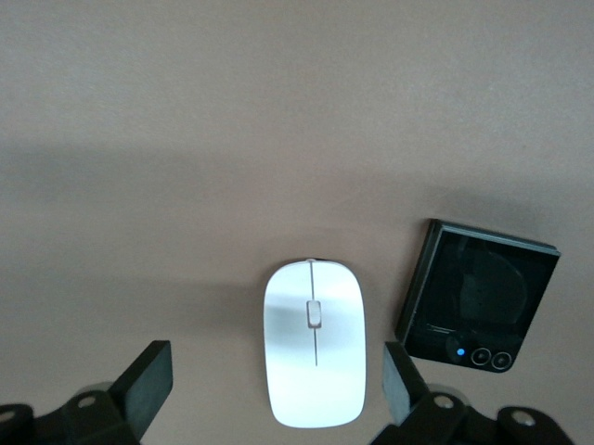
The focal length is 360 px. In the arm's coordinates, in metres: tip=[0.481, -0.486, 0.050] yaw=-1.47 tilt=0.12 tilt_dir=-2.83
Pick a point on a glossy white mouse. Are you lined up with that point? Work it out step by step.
Glossy white mouse: at (314, 341)
Going straight down, the gripper lands at: (279, 326)
Gap right in the image ≈ 0.019 m
Gap up in the image ≈ -0.008 m
Image right, in the arm's axes = (cos(yaw), sin(yaw)) = (cos(-1.47), sin(-1.47)) = (0.101, -0.995)
Image up, in the arm's axes = (-sin(yaw), cos(yaw)) = (0.995, 0.101)
Move = gap right × image right + gap up × image up = 0.019 × (0.101, -0.995) + (-0.008) × (0.995, 0.101) = (-0.006, -0.020) m
Target = tip + move = (0.481, -0.486) + (-0.006, -0.020) = (0.475, -0.506) m
Distance to move = √((-0.006)² + (-0.020)²) = 0.021 m
Lined up (within 0.02 m)? 0.021 ≥ 0.02, so no
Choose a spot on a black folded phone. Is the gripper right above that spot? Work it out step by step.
Black folded phone: at (478, 297)
Going straight down, the gripper lands at: (279, 326)
Gap right in the image ≈ 0.113 m
Gap up in the image ≈ 0.012 m
Image right, in the arm's axes = (cos(yaw), sin(yaw)) = (cos(-1.47), sin(-1.47)) = (0.101, -0.995)
Image up, in the arm's axes = (-sin(yaw), cos(yaw)) = (0.995, 0.101)
Move = gap right × image right + gap up × image up = 0.113 × (0.101, -0.995) + 0.012 × (0.995, 0.101) = (0.023, -0.111) m
Target = tip + move = (0.481, -0.486) + (0.023, -0.111) = (0.504, -0.597) m
Distance to move = √(0.023² + (-0.111)²) = 0.113 m
Lined up (within 0.02 m)? 0.113 ≥ 0.02, so no
